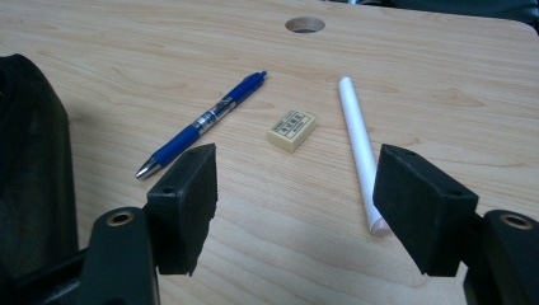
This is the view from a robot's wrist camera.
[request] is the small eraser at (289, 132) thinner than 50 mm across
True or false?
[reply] true
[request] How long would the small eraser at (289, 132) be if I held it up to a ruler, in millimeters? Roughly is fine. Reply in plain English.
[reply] About 34 mm, I think.
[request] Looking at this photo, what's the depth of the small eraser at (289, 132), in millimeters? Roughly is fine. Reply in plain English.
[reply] I'd say 198 mm.
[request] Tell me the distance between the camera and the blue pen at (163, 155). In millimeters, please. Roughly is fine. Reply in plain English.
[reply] Approximately 194 mm.
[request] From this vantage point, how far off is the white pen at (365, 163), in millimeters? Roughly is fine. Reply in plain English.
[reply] Close to 180 mm.
